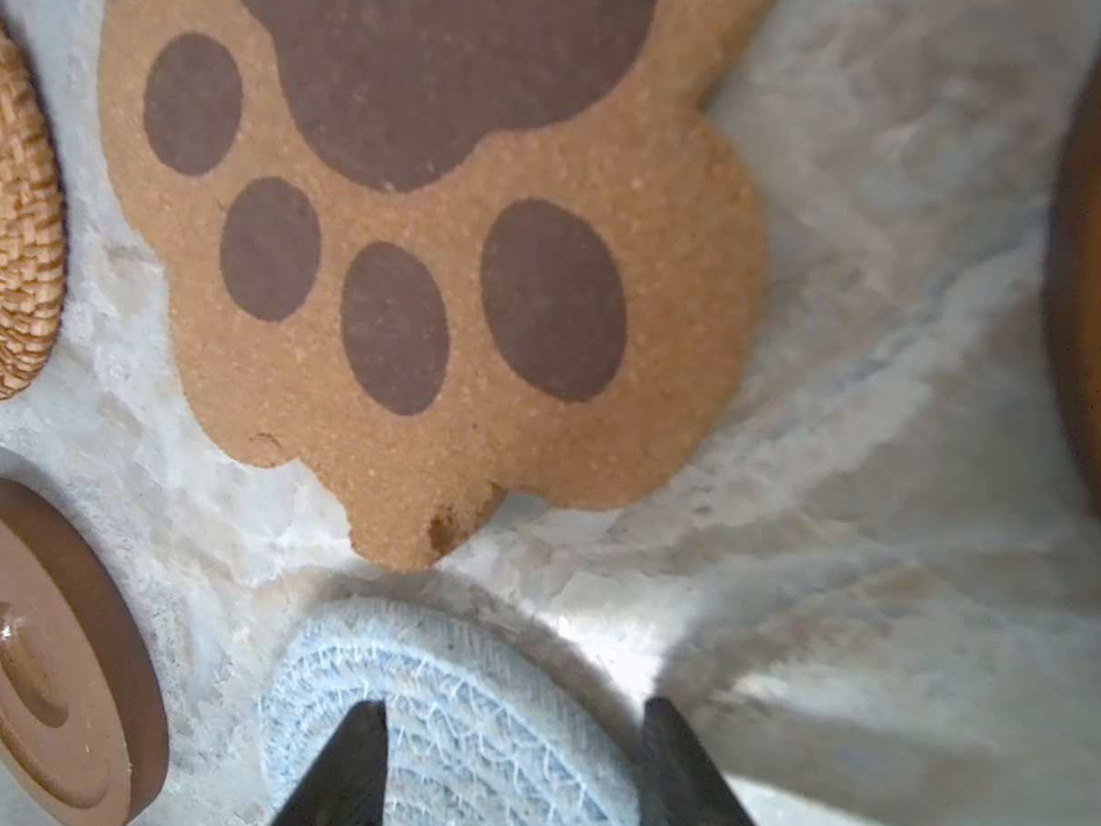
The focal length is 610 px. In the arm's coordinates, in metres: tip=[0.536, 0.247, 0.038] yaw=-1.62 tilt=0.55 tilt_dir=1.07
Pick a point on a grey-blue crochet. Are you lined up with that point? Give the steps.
Grey-blue crochet: pixel (459, 706)
Spot straight below the gripper: (518, 699)
Offset right in the image ≈ -0.011 m
Offset up in the image ≈ -0.005 m
Image right, in the arm's axes = (cos(yaw), sin(yaw)) = (cos(-1.62), sin(-1.62)) = (-0.049, -0.999)
Image up, in the arm's axes = (-sin(yaw), cos(yaw)) = (0.999, -0.049)
Move = offset right × image right + offset up × image up = -0.011 × (-0.049, -0.999) + (-0.005) × (0.999, -0.049) = (-0.004, 0.011) m
Goal = tip + move = (0.536, 0.247) + (-0.004, 0.011) = (0.532, 0.258) m
Distance to move = √((-0.004)² + 0.011²) = 0.012 m
Lined up (within 0.02 m)? 0.012 < 0.02, so yes
